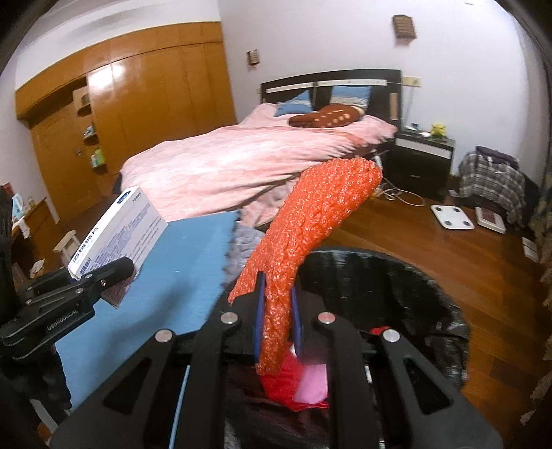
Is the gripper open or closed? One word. Closed
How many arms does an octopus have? Eight arms
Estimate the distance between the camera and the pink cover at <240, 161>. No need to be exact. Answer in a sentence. That's 0.85 m.
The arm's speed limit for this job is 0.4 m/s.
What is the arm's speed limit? The arm's speed limit is 0.4 m/s.
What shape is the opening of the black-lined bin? The bin's opening is round.
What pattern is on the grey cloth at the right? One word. Checked
